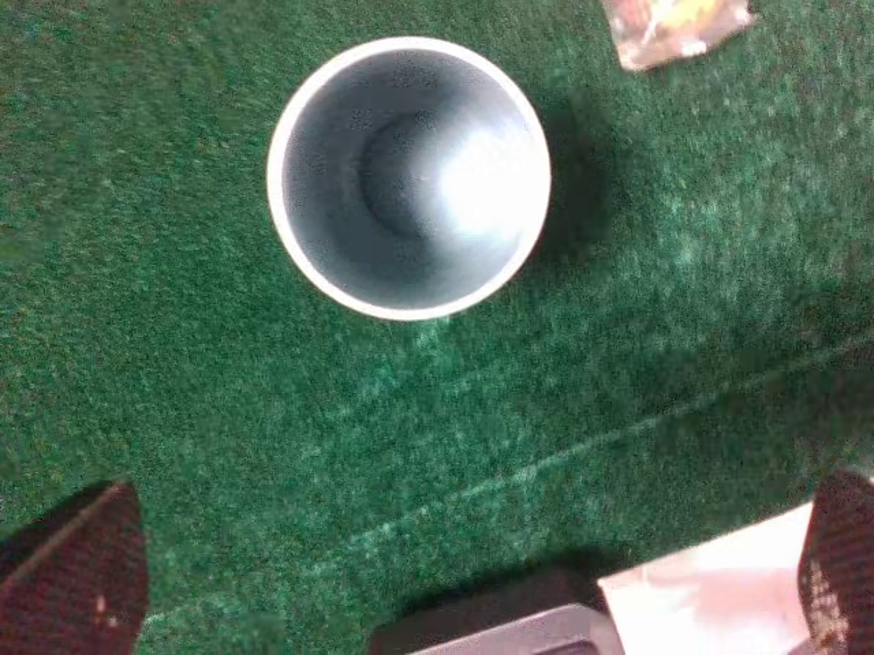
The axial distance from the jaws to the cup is 212mm.
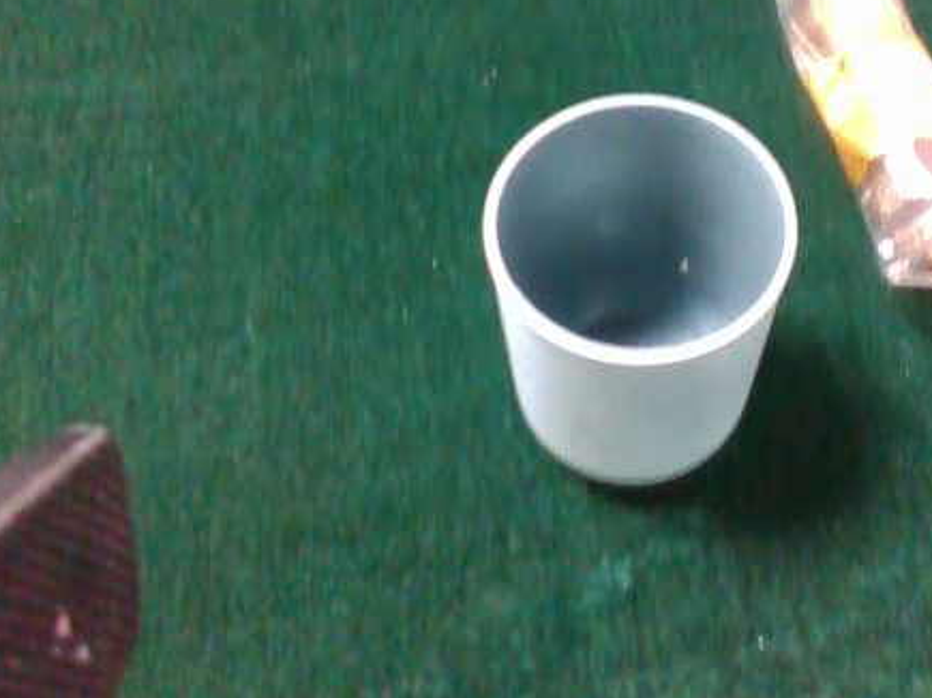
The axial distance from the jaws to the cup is 228mm.
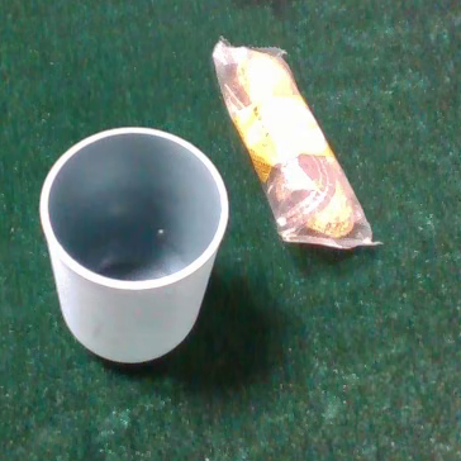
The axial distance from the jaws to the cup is 221mm.
